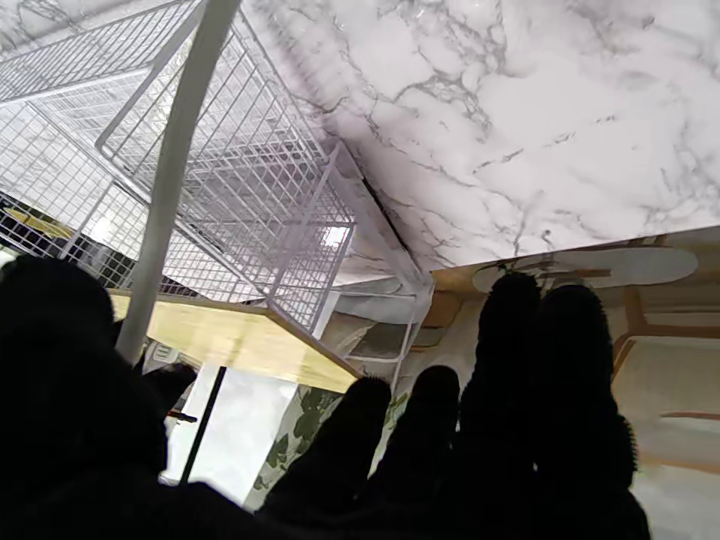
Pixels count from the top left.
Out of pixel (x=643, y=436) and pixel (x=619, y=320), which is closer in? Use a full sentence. Between pixel (x=643, y=436) and pixel (x=619, y=320), the one that comes first in depth is pixel (x=643, y=436).
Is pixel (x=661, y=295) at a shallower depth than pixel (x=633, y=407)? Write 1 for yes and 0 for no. 0
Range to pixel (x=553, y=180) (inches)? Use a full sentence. The z-distance from the camera to pixel (x=553, y=180) is 13.6 inches.
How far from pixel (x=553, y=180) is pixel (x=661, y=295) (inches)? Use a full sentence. The straight-line distance between pixel (x=661, y=295) and pixel (x=553, y=180) is 16.1 inches.
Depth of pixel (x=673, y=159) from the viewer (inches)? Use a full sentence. Pixel (x=673, y=159) is at a depth of 11.5 inches.
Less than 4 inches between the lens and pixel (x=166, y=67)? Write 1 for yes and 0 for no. 0
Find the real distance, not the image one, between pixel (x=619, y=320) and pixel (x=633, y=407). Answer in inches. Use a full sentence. The distance from pixel (x=619, y=320) to pixel (x=633, y=407) is 6.1 inches.
